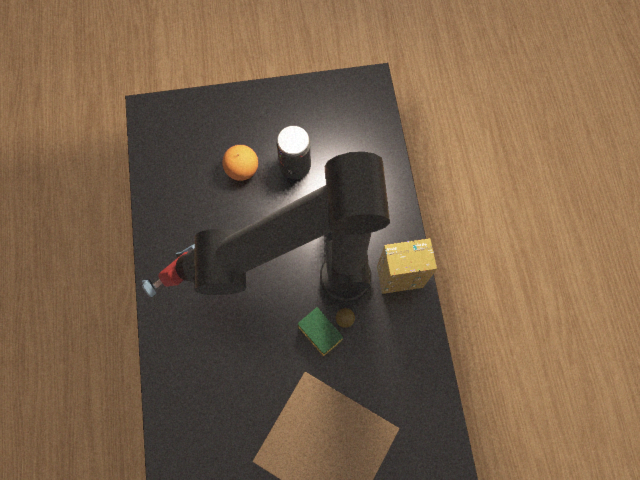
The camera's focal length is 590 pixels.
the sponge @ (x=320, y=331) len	0.09 m
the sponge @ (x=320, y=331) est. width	0.06 m
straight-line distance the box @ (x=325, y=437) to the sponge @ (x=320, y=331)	0.22 m
